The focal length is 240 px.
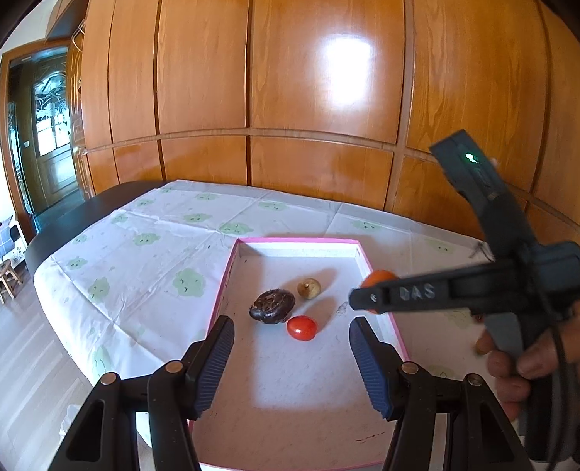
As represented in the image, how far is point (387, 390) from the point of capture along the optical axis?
61mm

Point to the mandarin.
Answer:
(377, 276)

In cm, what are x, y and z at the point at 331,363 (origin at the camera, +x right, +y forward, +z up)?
(4.1, 20.9, -12.6)

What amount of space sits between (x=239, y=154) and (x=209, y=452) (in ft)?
2.154

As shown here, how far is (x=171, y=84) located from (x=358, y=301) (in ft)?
2.671

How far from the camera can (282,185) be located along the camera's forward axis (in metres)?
0.632

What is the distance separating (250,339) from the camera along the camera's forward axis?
0.756ft

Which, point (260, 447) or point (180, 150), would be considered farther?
point (180, 150)

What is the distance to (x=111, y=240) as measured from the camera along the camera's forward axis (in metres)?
0.410

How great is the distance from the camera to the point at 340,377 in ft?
0.639

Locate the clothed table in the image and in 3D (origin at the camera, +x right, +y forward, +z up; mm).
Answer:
[146, 239], at (-286, 411, -2)

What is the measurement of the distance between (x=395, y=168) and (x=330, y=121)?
0.607 ft

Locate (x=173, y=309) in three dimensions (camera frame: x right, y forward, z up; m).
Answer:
(-0.148, 0.264, -0.091)

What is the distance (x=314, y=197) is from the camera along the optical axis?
2.016 ft

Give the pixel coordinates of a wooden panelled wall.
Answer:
(324, 84)

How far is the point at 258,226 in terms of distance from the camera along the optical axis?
1.470 ft

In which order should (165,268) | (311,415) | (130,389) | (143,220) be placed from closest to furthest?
(130,389), (311,415), (165,268), (143,220)

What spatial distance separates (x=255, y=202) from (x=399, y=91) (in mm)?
421

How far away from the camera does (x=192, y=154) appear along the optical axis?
0.692 metres

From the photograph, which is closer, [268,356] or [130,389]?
[130,389]
